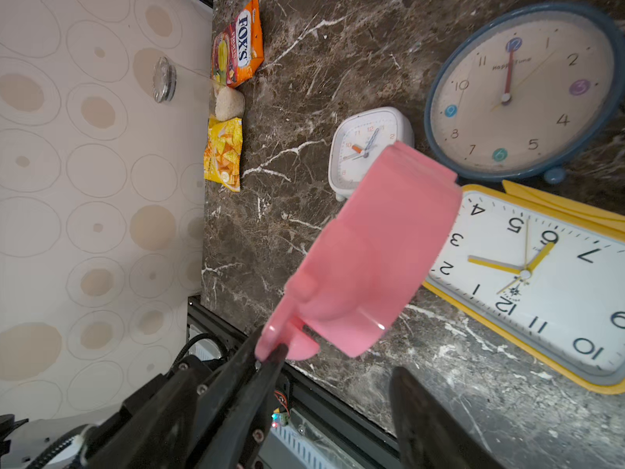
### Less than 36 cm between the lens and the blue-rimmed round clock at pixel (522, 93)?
yep

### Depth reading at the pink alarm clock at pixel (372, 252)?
roughly 10.1 cm

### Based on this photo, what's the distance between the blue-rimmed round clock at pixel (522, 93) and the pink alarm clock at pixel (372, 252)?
roughly 21.9 cm

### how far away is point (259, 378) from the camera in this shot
roughly 11.5 cm

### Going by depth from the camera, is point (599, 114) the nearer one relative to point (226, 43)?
yep

